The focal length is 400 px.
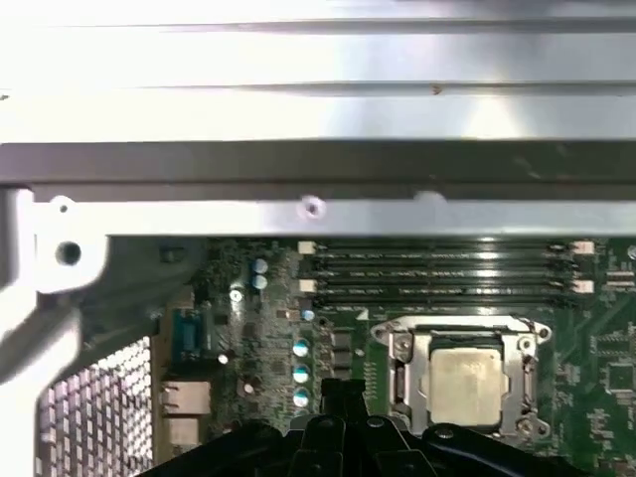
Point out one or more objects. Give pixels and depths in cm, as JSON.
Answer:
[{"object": "cpu cover", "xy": [409, 371], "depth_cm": 22.0}, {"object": "case wall", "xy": [318, 160], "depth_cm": 7.5}]

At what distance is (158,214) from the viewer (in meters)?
0.078

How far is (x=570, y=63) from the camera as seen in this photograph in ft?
0.786

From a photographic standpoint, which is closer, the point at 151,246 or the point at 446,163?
the point at 446,163

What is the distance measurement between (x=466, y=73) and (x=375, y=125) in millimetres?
65

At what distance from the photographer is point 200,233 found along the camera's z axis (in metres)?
0.078

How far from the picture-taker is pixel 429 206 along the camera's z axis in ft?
0.251

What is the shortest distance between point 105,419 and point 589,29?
0.331m

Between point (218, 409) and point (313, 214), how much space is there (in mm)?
190

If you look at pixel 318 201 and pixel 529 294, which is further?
pixel 529 294

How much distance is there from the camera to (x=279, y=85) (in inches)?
9.60

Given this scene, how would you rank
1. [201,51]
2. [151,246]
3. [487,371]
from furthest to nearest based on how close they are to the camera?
1. [201,51]
2. [487,371]
3. [151,246]

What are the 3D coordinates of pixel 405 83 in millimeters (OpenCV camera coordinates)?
(56, -99, 244)

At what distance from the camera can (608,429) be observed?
22.4 cm

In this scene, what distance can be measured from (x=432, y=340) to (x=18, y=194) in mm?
201

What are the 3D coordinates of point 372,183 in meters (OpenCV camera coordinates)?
(0.011, -0.011, 0.076)

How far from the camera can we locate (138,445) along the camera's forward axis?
0.179 meters

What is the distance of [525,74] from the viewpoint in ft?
0.792
